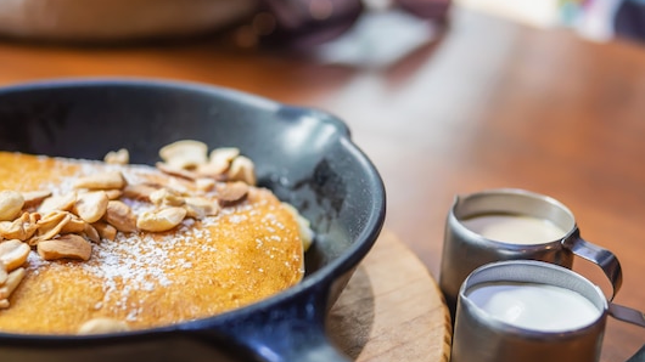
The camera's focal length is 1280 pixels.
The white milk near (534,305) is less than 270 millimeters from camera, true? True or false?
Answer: false
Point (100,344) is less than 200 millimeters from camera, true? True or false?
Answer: false
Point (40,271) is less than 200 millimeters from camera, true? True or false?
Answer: false
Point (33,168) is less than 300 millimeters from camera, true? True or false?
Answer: false
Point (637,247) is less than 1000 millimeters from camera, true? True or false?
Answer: true
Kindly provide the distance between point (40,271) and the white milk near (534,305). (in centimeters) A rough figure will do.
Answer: approximately 16 centimeters
